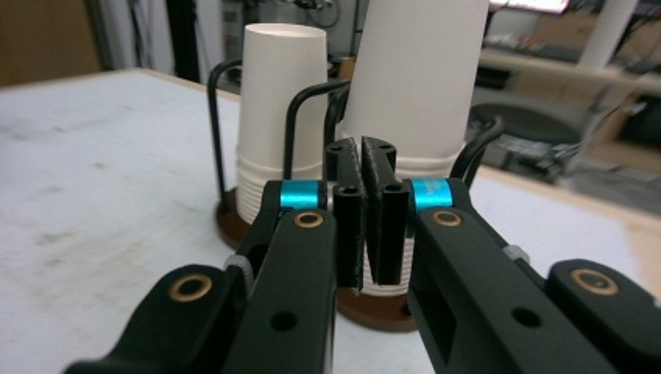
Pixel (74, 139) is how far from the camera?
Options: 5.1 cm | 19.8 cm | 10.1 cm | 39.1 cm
39.1 cm
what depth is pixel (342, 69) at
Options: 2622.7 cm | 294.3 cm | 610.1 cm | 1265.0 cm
294.3 cm
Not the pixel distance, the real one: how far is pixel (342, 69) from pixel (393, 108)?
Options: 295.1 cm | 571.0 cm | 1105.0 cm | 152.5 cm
295.1 cm
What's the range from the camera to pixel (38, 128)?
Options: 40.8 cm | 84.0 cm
40.8 cm
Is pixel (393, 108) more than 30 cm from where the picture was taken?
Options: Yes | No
No
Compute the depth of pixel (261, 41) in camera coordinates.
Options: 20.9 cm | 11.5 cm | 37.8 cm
20.9 cm
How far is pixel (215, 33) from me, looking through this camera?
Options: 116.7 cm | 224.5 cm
224.5 cm
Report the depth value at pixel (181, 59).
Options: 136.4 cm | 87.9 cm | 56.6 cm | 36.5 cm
136.4 cm
